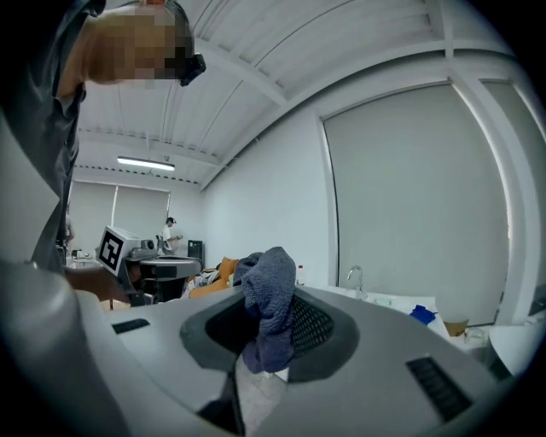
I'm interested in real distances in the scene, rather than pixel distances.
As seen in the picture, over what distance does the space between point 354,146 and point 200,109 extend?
1964mm

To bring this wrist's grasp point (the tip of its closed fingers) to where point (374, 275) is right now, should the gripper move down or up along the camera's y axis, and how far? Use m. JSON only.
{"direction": "down", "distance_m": 0.377}

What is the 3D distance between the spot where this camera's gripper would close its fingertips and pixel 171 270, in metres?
0.168

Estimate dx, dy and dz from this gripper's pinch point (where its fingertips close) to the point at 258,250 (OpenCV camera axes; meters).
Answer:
(-0.185, 0.325, 1.498)

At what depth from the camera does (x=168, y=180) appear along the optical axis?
121.41 inches

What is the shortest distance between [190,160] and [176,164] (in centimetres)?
80.8

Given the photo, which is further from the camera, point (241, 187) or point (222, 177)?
point (222, 177)

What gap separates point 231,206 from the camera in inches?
88.83

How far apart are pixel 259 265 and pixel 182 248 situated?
410.1 cm

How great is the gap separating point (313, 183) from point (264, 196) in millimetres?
689

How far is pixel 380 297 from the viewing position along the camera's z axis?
616mm

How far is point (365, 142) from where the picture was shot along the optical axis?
0.916 metres

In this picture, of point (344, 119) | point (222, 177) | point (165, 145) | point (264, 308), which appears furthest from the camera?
point (222, 177)

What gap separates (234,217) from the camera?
2.149 meters

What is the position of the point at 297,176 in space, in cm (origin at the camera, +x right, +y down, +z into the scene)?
(24.5, -45.3, 125.7)

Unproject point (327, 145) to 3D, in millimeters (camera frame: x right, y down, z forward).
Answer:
(574, -802, 1198)

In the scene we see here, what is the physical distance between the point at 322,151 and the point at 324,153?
2.9 cm

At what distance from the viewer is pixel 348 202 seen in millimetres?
1033

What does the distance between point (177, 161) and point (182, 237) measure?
206.3 centimetres

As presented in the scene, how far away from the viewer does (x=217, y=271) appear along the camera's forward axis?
187.6 centimetres

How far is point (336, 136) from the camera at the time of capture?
3.691 ft

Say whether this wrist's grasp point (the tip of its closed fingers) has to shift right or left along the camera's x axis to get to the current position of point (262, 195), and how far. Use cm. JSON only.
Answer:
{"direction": "left", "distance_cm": 13.4}

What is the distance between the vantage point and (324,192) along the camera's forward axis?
3.389 feet

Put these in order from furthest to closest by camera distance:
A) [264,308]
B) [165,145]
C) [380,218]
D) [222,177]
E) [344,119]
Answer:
[222,177], [165,145], [344,119], [380,218], [264,308]

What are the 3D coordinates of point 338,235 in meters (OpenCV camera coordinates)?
(0.584, 0.137, 1.080)

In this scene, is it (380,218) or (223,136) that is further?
(223,136)

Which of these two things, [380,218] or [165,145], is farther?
[165,145]
